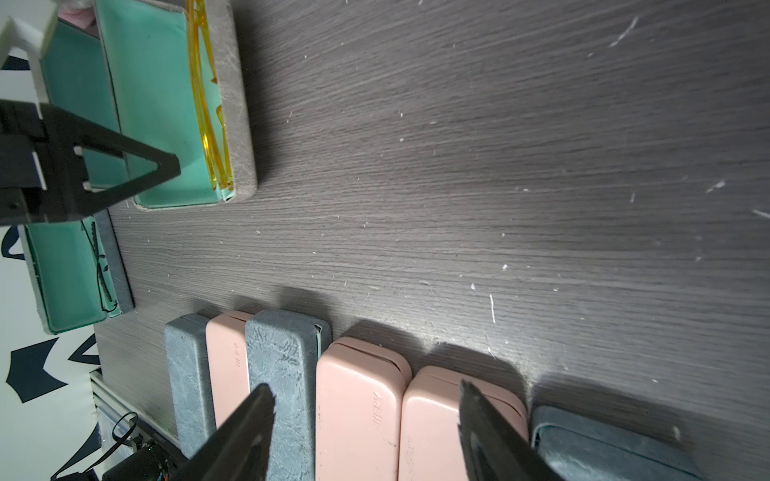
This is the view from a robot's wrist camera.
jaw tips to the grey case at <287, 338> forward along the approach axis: 0.09 m
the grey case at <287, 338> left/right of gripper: left
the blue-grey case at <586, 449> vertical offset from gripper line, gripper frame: 0.05 m down
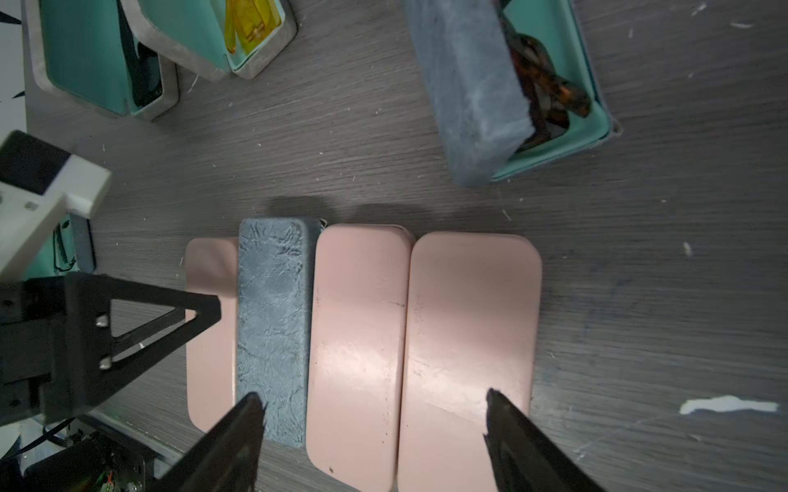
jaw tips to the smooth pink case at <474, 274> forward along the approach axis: 0.06 m
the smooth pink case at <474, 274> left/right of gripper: right
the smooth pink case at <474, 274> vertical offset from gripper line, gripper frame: 0.01 m up
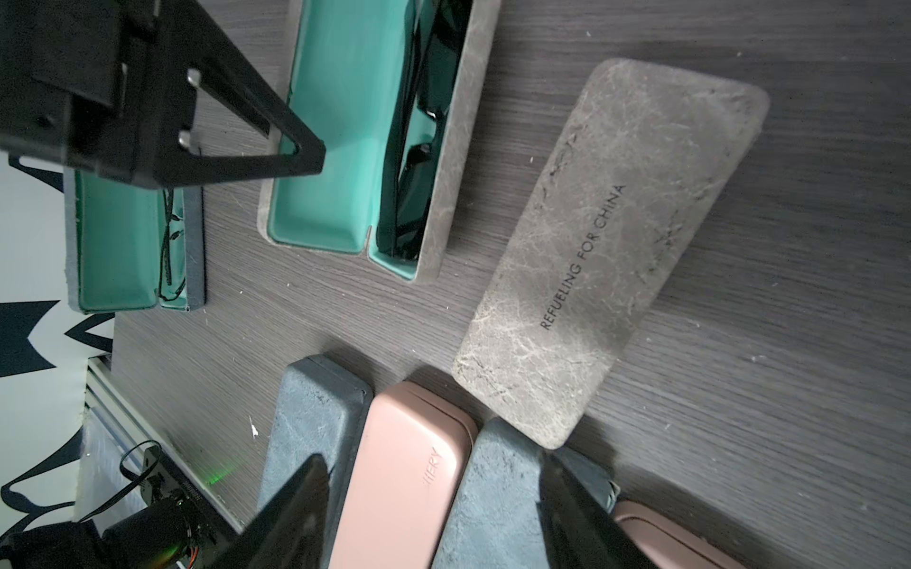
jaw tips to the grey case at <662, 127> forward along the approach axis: 0.08 m
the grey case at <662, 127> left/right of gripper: right
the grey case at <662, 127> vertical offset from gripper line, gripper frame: 0.08 m up
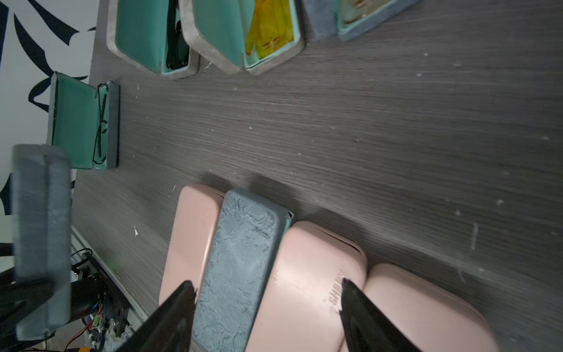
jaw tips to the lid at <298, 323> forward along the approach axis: 0.03 m
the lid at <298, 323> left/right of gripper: right
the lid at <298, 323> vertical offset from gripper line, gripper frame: 0.08 m down
